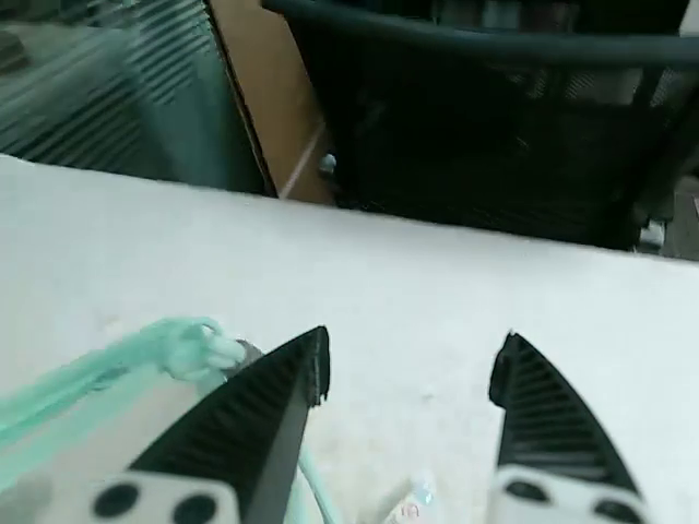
what is distance of point <262, 124> to the camera
Measure in centimeters. -> 127.5 centimeters, roughly.
Please report the distance between the lens and point <275, 82>. Measure in centimeters. -> 130.7 centimeters from the camera.
How far away from the viewer does point <345, 360> sit? Measure in centimeters. -> I'd estimate 42.2 centimeters.
distance from camera to point <224, 270>? Measure in centimeters. -> Close to 50.9 centimeters.
